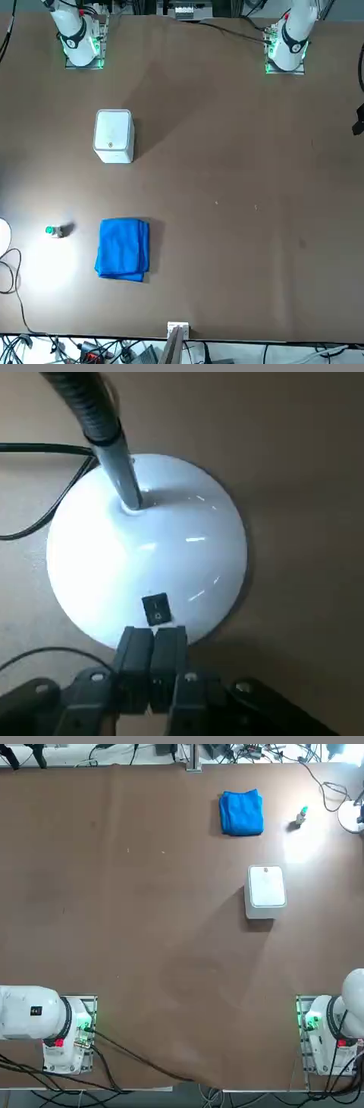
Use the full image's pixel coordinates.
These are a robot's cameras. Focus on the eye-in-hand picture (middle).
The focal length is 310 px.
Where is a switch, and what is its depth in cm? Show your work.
Pixel: (156, 609)
Endpoints: (144, 612), (169, 606)
Size in pixels = √((169 − 144)² + (612 − 606)²) = 26 px
Physical size ≈ 1.6 cm
Distance from the camera = focal length × physical size ÷ size in pixels = 310 × 1.6 ÷ 26 = 19.1 cm
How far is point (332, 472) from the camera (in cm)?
22.9
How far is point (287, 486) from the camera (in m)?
0.227
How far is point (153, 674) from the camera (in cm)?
11.1
